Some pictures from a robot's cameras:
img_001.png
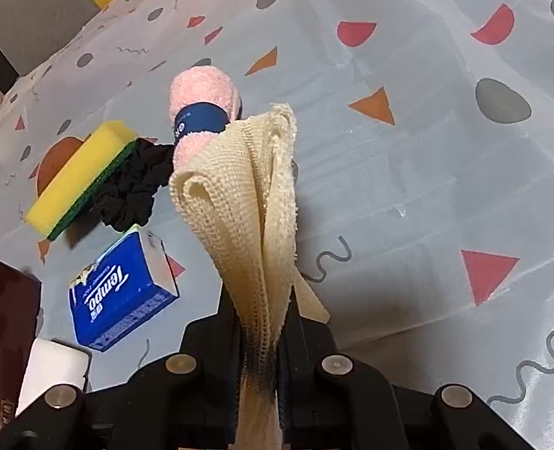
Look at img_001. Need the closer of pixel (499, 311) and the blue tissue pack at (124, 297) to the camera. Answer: pixel (499, 311)
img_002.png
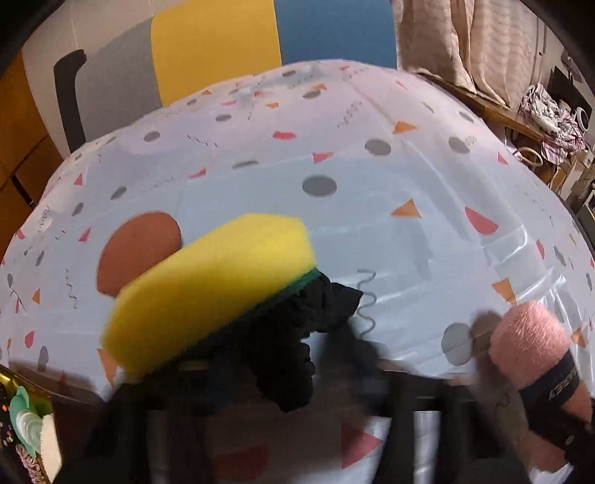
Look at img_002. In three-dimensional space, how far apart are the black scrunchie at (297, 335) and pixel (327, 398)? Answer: about 47 mm
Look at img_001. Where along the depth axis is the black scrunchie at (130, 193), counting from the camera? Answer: about 268 mm
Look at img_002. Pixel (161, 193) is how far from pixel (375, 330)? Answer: about 240 mm
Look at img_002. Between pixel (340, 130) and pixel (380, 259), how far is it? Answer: about 191 mm
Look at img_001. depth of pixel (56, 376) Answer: about 214 mm
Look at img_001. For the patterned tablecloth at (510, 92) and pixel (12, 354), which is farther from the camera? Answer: pixel (12, 354)
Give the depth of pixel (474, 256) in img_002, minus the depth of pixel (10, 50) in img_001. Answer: -696 mm
